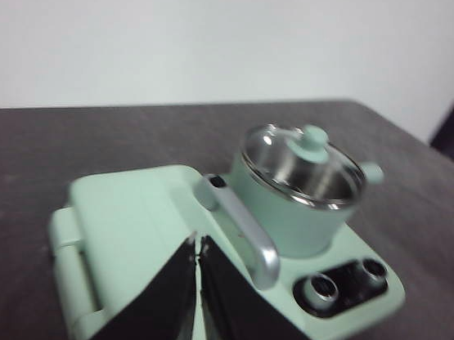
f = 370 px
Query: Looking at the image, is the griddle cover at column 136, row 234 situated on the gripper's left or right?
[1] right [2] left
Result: [2] left
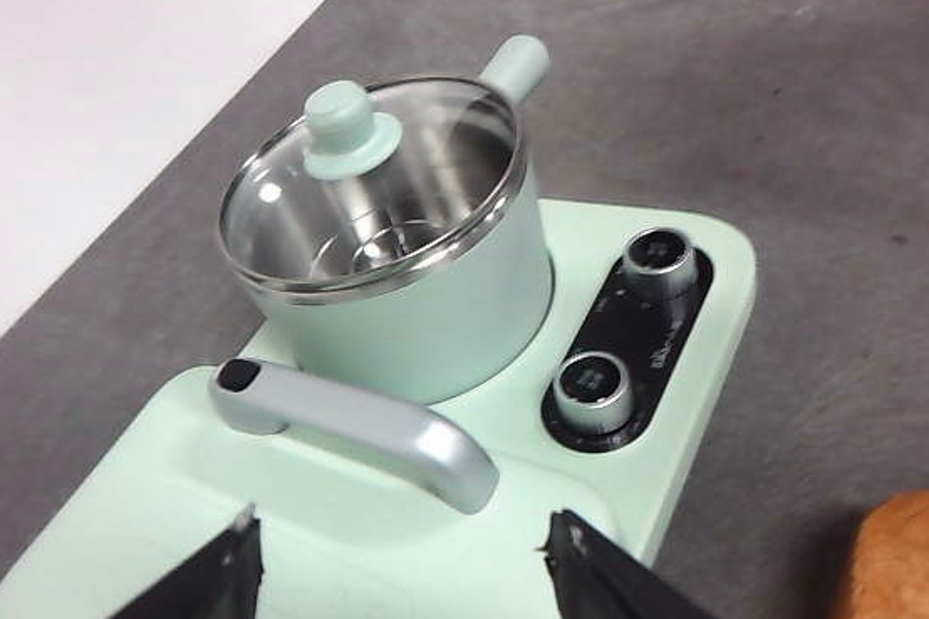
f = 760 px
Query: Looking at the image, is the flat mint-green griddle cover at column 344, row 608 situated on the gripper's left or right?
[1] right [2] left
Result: [2] left
